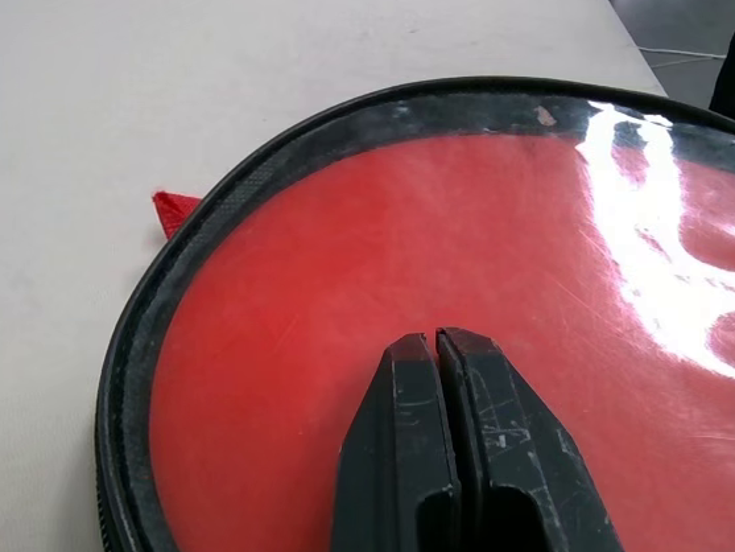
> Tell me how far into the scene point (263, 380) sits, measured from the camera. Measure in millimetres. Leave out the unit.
107
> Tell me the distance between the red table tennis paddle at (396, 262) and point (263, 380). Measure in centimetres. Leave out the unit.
4.4
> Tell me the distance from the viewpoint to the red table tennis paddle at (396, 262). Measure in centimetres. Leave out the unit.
12.9
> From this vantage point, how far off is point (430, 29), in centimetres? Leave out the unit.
24.2
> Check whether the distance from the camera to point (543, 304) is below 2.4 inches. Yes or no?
no
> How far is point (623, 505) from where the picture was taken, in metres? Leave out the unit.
0.094
